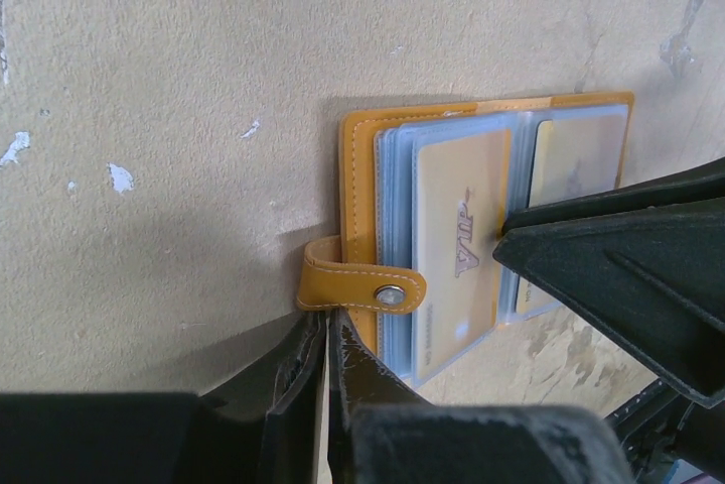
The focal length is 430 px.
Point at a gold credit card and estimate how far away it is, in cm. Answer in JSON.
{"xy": [460, 191], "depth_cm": 14.8}
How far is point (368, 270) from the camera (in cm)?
13.0
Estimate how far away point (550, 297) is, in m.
0.214
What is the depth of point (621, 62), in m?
0.202
